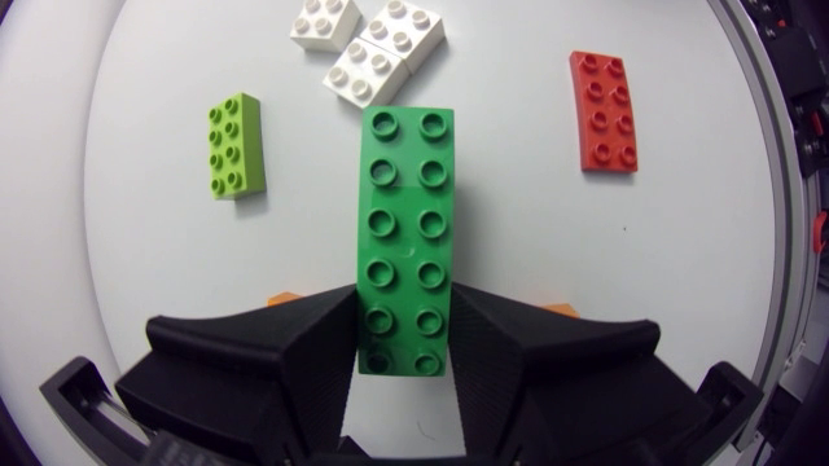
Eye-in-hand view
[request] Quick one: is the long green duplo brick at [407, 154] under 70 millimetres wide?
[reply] yes
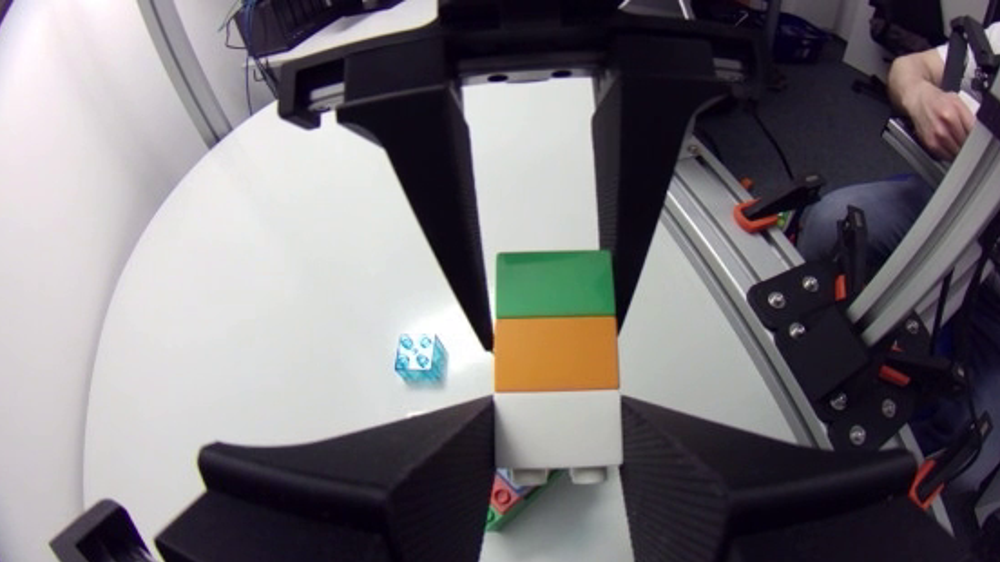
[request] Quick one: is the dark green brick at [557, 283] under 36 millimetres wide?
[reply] yes
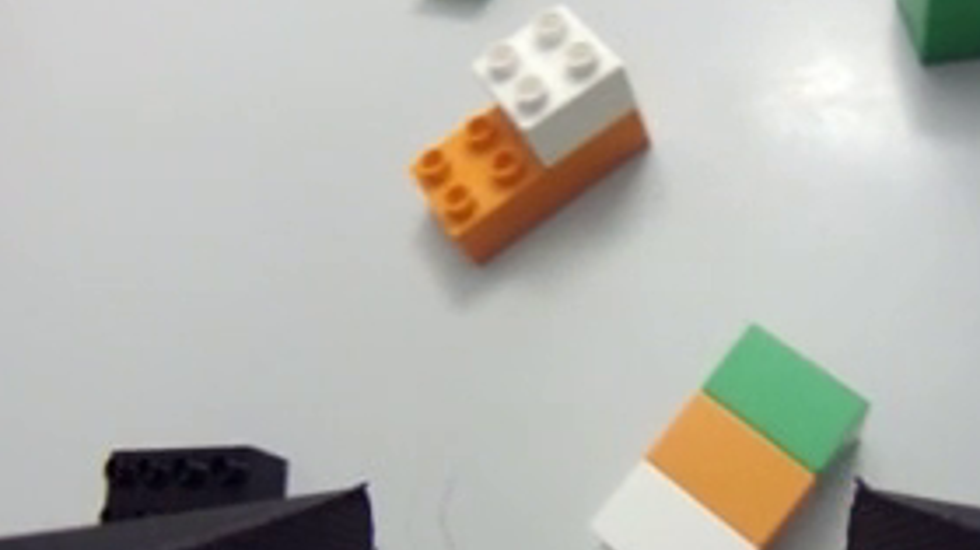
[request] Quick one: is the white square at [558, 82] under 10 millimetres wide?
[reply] no
